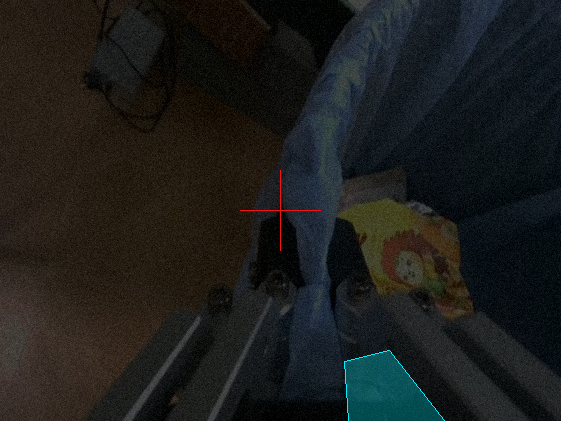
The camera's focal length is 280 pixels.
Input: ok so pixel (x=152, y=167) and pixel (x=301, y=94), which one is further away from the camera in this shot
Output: Pixel (x=301, y=94).
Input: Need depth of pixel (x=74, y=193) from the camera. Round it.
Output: Roughly 74 centimeters.
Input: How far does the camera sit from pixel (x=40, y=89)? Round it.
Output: Roughly 77 centimeters.
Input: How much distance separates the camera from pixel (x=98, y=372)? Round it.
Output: Roughly 67 centimeters.
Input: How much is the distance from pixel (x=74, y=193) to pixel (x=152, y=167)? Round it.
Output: Roughly 21 centimeters.
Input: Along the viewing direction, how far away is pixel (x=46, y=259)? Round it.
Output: Roughly 67 centimeters.
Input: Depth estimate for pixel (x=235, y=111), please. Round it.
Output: Roughly 112 centimeters.
